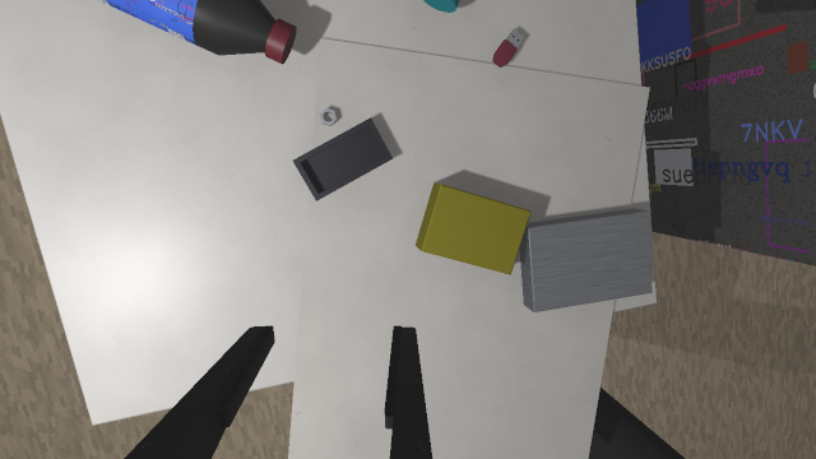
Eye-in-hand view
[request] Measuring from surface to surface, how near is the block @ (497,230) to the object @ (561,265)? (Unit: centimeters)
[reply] 0.5 cm
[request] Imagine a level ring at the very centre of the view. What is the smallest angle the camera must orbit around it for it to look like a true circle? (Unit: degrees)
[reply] 12 deg
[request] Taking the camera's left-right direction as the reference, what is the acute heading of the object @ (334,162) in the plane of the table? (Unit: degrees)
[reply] 29 deg
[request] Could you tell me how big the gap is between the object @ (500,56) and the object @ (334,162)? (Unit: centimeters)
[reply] 11.9 cm
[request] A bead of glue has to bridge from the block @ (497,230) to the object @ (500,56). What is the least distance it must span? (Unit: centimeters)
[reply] 11.3 cm
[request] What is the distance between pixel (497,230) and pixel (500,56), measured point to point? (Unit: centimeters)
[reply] 15.1 cm
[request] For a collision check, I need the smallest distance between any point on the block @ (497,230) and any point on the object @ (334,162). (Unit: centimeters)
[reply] 4.3 cm
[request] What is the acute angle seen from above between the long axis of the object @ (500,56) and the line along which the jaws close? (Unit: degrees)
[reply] 53 deg
